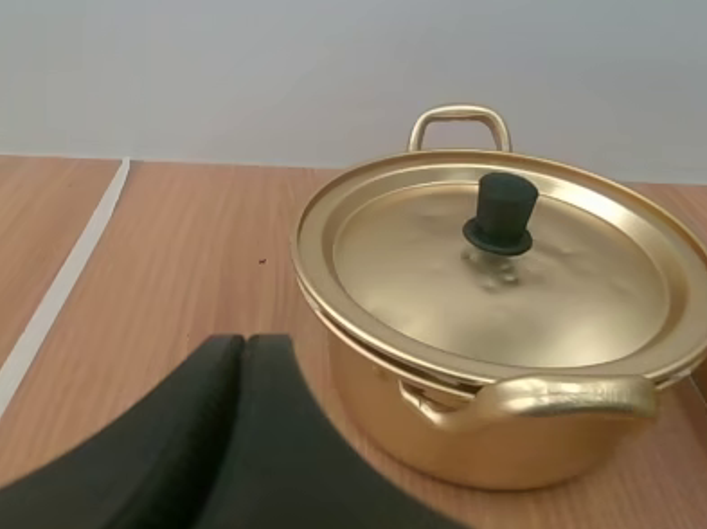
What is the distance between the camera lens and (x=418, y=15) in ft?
1.44

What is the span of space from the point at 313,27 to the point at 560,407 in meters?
0.32

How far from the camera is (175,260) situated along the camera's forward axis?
0.40 meters

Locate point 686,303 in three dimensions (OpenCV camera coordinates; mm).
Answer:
(126, 14, 270)

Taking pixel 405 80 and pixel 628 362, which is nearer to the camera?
pixel 628 362

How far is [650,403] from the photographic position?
0.662 feet

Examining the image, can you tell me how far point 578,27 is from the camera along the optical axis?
44.5 cm

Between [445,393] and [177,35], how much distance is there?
1.056 ft

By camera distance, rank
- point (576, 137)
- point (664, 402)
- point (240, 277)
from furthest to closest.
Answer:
point (576, 137)
point (240, 277)
point (664, 402)

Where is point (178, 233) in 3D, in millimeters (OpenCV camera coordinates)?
(-107, -20, 426)

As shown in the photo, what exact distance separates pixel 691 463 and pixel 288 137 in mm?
316

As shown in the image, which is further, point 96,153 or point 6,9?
point 96,153

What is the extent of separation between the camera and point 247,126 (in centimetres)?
48.4

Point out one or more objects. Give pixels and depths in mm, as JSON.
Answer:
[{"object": "pot", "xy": [497, 423], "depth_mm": 222}]

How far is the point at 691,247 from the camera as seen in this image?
30.2cm

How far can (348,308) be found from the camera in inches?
10.08

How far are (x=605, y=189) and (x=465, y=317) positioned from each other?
12.3 centimetres

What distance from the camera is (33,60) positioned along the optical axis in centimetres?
45.4
